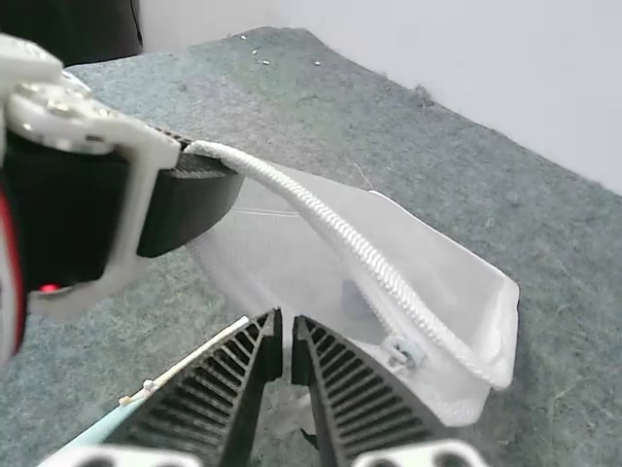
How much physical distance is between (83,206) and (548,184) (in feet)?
1.27

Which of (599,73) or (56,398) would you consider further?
(599,73)

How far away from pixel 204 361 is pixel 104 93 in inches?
16.20

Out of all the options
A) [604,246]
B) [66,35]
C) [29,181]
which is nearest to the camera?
[29,181]

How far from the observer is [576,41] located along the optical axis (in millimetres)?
363

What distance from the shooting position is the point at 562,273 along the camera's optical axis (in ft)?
1.02

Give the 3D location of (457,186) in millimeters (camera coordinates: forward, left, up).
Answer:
(376, -117, 41)

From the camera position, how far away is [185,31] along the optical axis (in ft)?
2.92

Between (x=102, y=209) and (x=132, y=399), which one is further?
(x=132, y=399)

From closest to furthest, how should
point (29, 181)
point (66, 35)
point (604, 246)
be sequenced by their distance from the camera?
1. point (29, 181)
2. point (604, 246)
3. point (66, 35)

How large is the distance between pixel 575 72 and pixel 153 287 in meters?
0.38

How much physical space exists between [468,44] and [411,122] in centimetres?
9.2

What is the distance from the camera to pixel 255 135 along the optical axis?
1.332 ft

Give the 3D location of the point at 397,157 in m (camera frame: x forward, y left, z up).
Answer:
(0.401, -0.071, 0.070)

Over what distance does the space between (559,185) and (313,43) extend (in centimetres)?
35.4

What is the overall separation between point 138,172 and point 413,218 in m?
0.27

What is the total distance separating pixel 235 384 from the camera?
0.319 ft

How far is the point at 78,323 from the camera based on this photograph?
24.7 cm

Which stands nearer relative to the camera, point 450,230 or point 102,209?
point 102,209

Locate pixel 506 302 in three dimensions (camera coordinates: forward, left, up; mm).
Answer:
(287, -122, -44)

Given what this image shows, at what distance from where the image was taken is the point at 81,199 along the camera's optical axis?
94mm

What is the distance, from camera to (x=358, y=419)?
0.283ft

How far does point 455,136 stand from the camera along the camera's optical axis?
0.43 m
